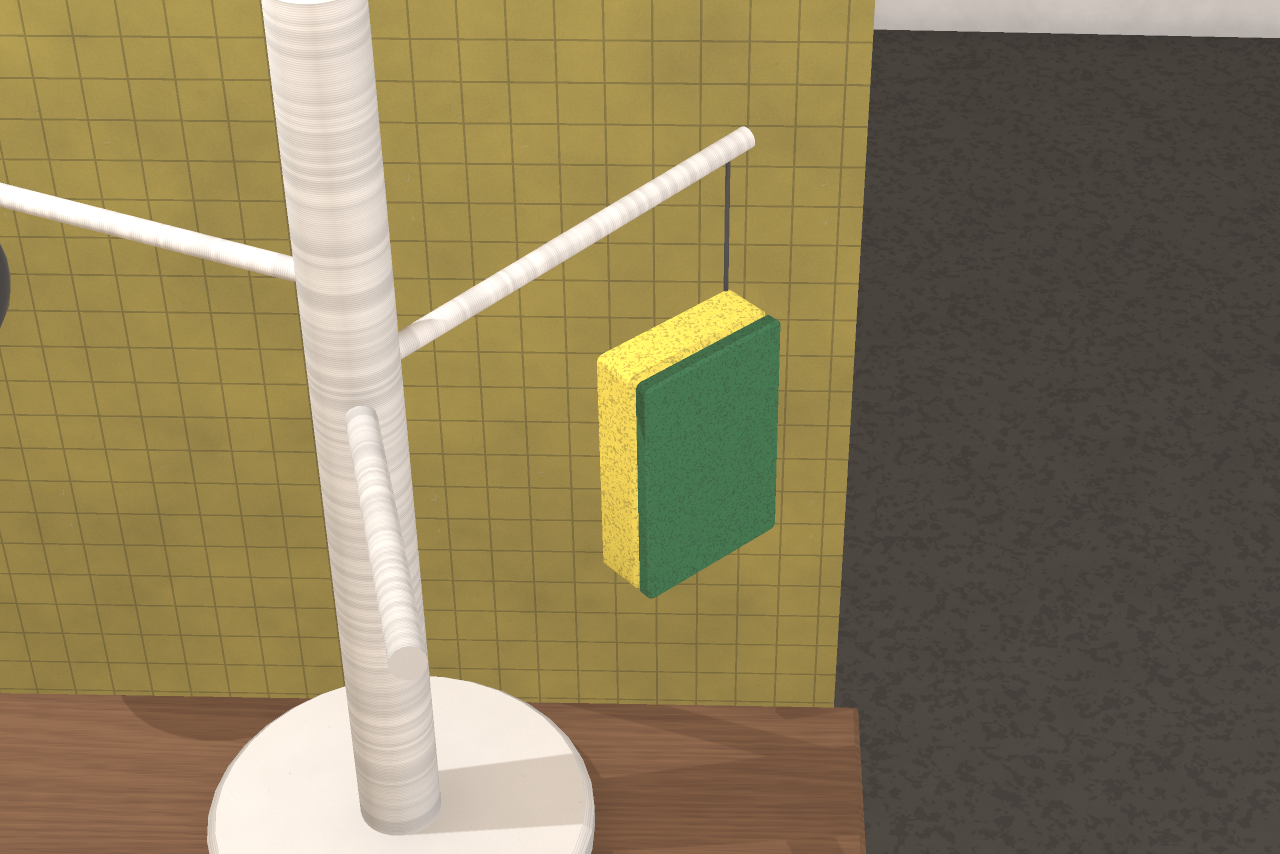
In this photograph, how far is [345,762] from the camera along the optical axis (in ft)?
2.570

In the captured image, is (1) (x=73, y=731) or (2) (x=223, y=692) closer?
(1) (x=73, y=731)

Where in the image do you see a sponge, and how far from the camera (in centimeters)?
(688, 441), 74.0 centimeters

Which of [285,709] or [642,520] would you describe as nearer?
[642,520]

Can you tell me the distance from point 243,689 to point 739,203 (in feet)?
1.264

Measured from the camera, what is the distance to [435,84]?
965mm

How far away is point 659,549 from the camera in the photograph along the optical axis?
757 millimetres

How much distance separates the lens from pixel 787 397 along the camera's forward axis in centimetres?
106.0

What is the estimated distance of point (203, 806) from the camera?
2.583ft

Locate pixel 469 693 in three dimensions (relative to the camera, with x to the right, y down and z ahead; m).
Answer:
(-0.059, 0.092, 0.808)

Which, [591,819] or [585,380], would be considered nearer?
[591,819]

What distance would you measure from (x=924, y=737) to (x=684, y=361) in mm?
1294

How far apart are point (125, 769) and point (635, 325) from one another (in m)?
0.336

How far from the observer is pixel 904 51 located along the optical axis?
2.884 meters

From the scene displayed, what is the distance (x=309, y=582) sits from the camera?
1.140 meters

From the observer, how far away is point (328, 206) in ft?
1.994

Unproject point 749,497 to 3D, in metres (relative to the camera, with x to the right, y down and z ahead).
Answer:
(0.036, 0.023, 0.777)

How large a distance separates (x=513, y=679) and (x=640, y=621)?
0.076 metres
